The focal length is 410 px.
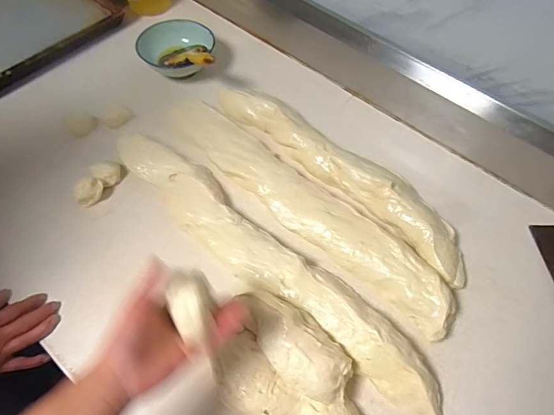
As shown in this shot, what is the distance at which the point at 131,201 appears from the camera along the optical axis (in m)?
0.72

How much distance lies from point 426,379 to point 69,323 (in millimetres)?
530

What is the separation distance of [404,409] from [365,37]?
681 millimetres

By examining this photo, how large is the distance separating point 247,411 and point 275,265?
0.20m

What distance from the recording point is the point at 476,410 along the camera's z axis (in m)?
0.56

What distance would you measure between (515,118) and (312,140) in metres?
0.34

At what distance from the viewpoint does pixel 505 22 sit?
640 millimetres

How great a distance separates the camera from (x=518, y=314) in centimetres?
62.3

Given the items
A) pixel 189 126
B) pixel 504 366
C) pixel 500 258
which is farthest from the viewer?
pixel 189 126

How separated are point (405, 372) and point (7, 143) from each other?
0.82 m

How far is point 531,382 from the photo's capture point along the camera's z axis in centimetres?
57.2

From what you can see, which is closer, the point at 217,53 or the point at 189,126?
the point at 189,126

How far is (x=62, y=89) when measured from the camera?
85.1 cm

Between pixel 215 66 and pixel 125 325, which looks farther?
pixel 215 66

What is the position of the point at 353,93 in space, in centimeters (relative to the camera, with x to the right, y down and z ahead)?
(16.7, -25.0, 89.4)

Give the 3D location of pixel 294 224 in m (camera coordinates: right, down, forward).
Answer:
(0.029, 0.029, 0.684)

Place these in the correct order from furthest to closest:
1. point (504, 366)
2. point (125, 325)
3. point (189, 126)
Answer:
1. point (189, 126)
2. point (504, 366)
3. point (125, 325)

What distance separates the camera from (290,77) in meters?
0.93

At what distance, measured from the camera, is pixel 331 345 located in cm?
54.1

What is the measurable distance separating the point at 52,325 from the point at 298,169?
1.546ft

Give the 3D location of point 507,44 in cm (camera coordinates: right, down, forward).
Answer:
(37.5, -26.5, 65.6)

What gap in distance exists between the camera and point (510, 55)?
66.1cm

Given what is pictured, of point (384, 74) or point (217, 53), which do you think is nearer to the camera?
point (384, 74)
